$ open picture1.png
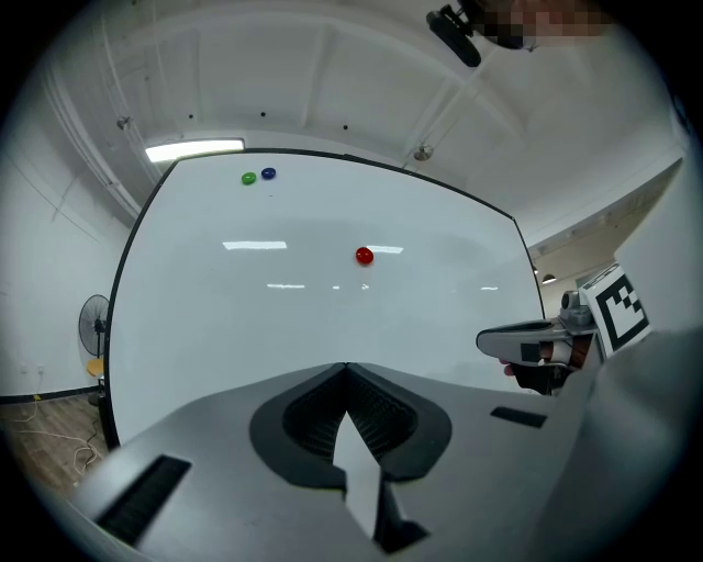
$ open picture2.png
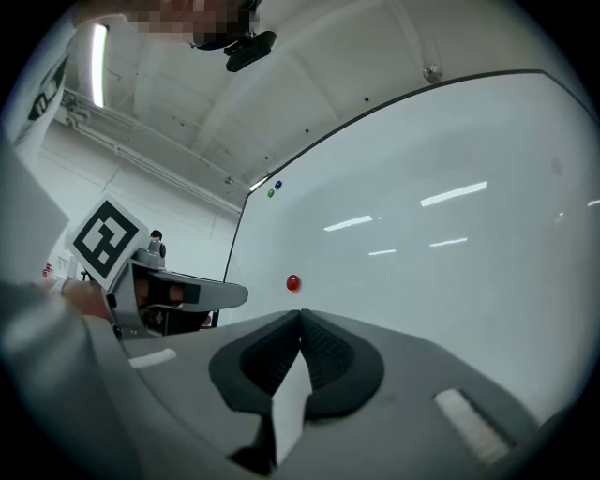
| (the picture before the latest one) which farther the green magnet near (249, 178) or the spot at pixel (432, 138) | The spot at pixel (432, 138). |
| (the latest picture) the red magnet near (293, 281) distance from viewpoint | 254mm. |
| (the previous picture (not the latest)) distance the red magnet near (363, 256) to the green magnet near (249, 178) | 272mm. |
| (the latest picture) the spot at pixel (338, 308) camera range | 184mm. |
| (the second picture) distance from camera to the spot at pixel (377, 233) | 182mm. |
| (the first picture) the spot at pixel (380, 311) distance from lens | 249mm. |
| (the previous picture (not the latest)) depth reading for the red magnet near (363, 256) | 265mm. |
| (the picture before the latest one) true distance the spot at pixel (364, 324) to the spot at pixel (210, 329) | 220mm. |
